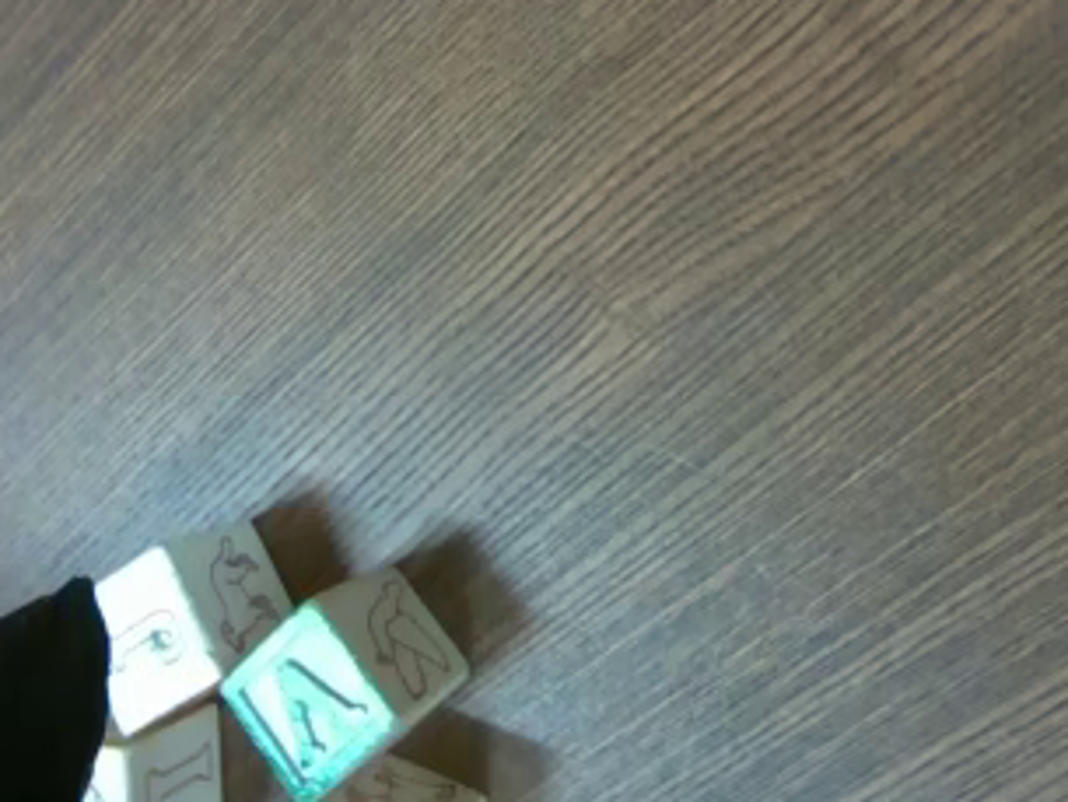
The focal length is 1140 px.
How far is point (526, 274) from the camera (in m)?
0.24
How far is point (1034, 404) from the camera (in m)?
0.20
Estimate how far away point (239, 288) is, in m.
0.26
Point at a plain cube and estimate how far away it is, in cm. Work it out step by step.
Location: (194, 604)
Endpoints: (148, 550), (217, 688)
Size in the image = √((217 − 148)² + (688 − 550)²) = 154 px
Physical size ≈ 3.1 cm
Depth = focal length × physical size / size in the image = 1140 × 3.1 / 154 = 22.9 cm
